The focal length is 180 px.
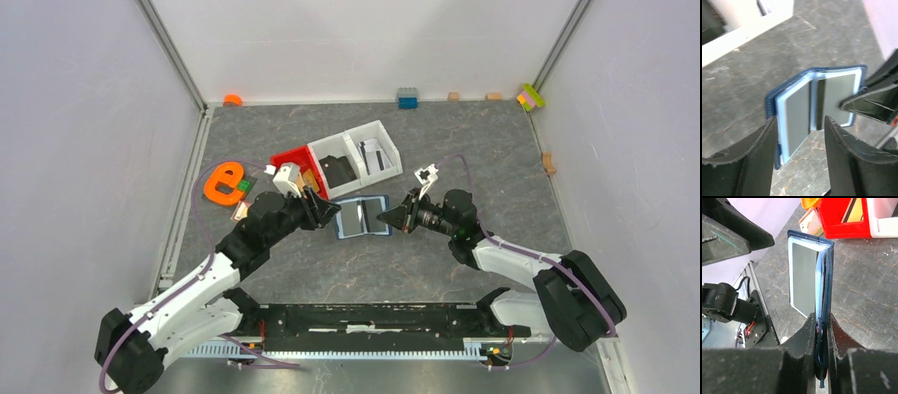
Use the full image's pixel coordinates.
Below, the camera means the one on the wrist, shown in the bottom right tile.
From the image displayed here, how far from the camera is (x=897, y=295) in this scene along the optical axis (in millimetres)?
243

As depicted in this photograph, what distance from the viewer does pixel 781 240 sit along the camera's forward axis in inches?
24.38

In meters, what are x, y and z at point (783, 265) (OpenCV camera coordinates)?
(-0.048, -0.091, 0.542)

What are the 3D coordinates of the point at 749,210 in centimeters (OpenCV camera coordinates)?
(-17.4, -30.2, 64.7)

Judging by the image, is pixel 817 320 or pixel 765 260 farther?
pixel 765 260

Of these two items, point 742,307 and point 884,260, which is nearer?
point 884,260

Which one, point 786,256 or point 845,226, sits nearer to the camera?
point 845,226

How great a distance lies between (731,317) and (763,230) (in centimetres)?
31.8

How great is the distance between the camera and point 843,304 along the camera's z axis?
12.38 inches

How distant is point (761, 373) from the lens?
3.2cm

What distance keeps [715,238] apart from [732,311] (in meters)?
0.309

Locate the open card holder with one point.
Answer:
(828, 277)

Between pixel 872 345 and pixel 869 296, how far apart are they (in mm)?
78

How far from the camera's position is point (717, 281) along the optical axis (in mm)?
767

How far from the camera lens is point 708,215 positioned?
23.2 centimetres

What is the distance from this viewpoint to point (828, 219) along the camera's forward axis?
363mm

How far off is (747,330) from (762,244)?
14.22 inches

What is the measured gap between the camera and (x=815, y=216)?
466 mm
